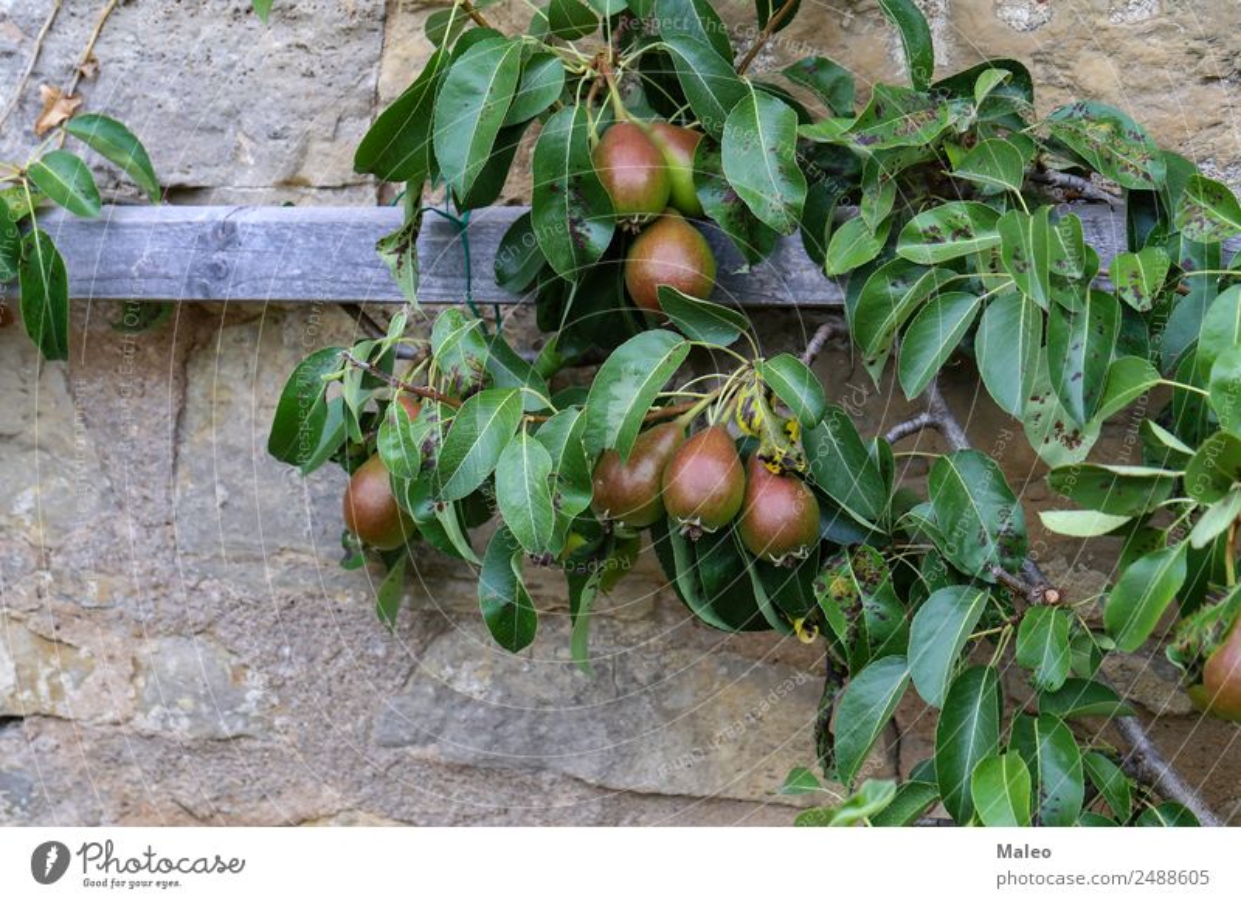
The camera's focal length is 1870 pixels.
What's the length of the vector from the green leaf @ column 568, row 196 to the pear fruit cluster @ column 708, row 492?
(A) 6in (B) 13in (C) 3in
Answer: A
How far back from the lens is the ripe pear @ column 705, row 481?
(A) 35in (B) 55in (C) 22in (D) 88in
Answer: A
In the actual world, the spot at column 390, row 629 is how far from the tree branch @ column 1130, row 726?
(A) 16in (B) 27in
Answer: A
Find the distance between the ripe pear @ column 705, row 481 and the spot at column 804, row 290. No need to be exact.
Answer: 5in
Is it more than 10in from the camera to the pear fruit cluster @ column 708, row 492?
(A) Yes (B) No
Answer: A
Looking at this photo, what's the depth of the green leaf @ column 568, row 196?
(A) 73in (B) 36in
Answer: B
Give me the direct distance from the spot at column 208, row 135 to the spot at column 345, row 722.
(A) 14in (B) 7in
Answer: A
